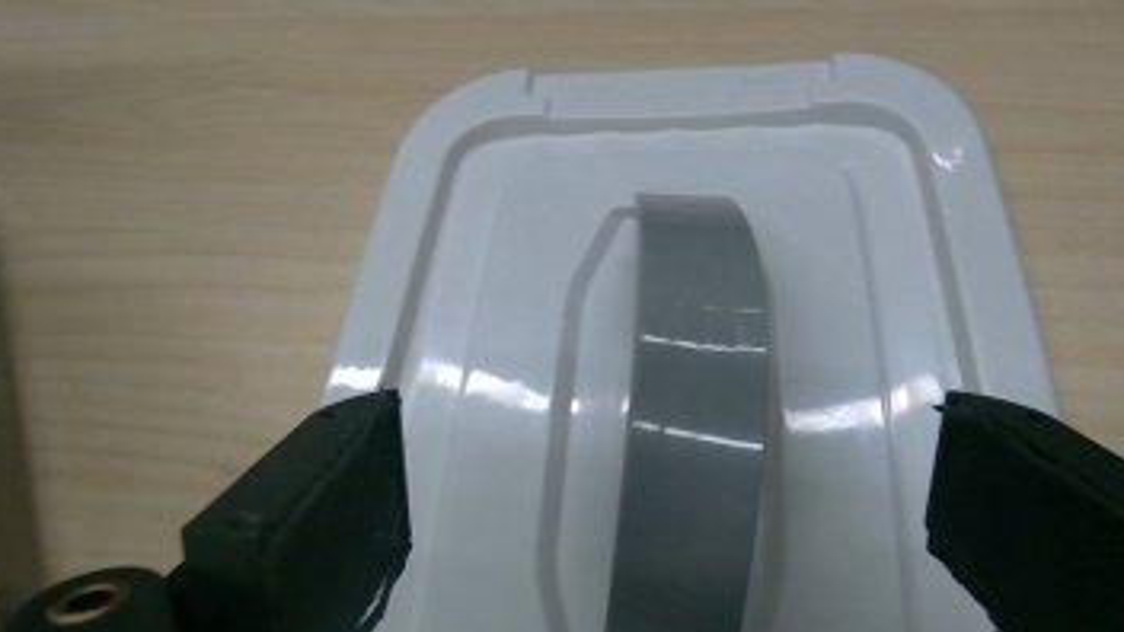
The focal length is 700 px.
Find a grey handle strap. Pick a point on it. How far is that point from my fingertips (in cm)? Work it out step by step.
Where the fingertips would meet: pixel (659, 436), depth ~ 11.2 cm
Grey handle strap: pixel (697, 432), depth ~ 11.8 cm
Forward = object depth - fingertip depth = 11.8 - 11.2 = 0.6 cm
Right of the fingertips ~ 0.7 cm
Down from the fingertips ~ 0.0 cm
Total distance = sqrt(forward**2 + right**2 + down**2) = sqrt(0.6**2 + 0.7**2 + 0.0**2) = 0.9 cm
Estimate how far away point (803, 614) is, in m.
0.148
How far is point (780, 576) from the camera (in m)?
0.151
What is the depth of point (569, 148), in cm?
20.7
